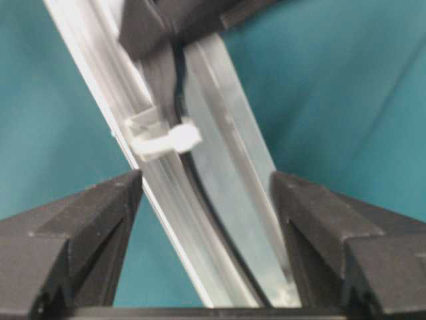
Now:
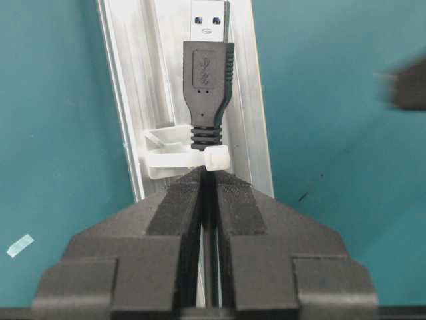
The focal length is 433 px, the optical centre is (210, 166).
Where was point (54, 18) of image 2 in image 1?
out of view
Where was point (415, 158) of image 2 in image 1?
out of view
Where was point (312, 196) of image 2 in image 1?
out of view
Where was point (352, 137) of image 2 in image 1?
out of view
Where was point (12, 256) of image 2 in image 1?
out of view
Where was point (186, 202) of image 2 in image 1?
on the gripper
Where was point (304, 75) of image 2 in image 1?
out of view
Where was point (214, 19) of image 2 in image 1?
out of view
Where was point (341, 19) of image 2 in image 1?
out of view
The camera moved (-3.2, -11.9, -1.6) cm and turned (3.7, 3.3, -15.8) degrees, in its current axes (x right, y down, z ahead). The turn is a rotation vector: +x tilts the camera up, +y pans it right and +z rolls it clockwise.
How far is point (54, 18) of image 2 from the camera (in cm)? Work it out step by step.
Same point in image 1: out of view, so can't triangulate
Depth by eye: about 18.1 cm
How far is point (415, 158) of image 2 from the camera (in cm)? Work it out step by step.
Same point in image 1: out of view, so can't triangulate
Depth by eye: about 25.3 cm
